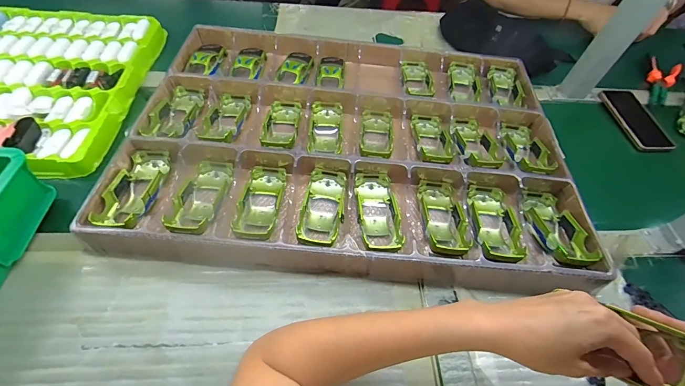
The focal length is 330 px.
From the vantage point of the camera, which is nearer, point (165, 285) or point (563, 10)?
point (165, 285)

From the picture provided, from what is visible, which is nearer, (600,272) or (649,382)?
(649,382)

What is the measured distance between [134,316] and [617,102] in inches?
36.06

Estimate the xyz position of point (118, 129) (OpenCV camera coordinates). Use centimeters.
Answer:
(-37.2, -10.6, 55.1)

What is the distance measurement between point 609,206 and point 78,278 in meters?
0.98

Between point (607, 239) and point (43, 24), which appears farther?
point (43, 24)

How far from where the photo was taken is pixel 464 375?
1.197ft

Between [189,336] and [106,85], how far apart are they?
1.507 ft

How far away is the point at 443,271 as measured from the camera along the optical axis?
1.428ft

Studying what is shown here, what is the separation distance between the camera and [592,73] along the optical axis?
0.65m

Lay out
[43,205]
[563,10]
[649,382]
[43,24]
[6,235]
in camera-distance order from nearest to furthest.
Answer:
[649,382] < [6,235] < [43,205] < [43,24] < [563,10]

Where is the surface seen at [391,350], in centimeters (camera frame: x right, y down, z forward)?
(4.1, 13.1, 27.6)

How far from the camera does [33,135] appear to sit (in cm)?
49.4

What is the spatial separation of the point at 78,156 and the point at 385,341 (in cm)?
49.3

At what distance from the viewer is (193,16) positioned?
2.810 feet

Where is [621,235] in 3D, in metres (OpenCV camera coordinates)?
(0.399, 0.061, 0.474)

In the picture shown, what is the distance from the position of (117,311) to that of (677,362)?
21.83 inches

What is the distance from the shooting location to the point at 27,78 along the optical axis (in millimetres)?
565

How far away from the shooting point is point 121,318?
37.6 centimetres

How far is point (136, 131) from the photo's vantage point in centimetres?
48.4

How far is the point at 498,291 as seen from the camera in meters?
0.42

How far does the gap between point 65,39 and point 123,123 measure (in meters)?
0.24

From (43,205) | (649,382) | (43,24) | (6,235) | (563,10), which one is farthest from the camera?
(563,10)
